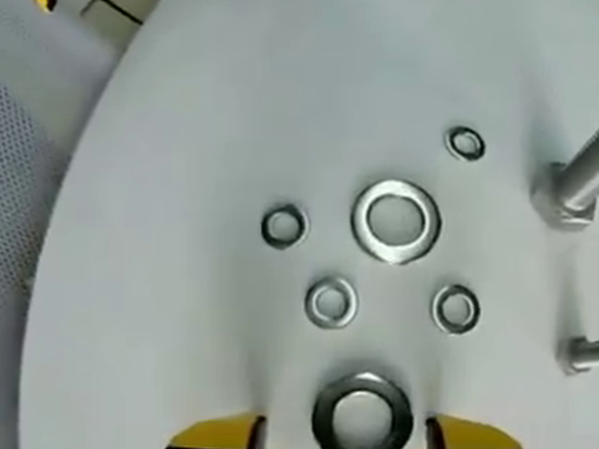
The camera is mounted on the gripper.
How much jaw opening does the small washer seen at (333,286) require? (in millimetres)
19 mm.
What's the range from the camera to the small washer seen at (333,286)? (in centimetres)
13.9 cm.
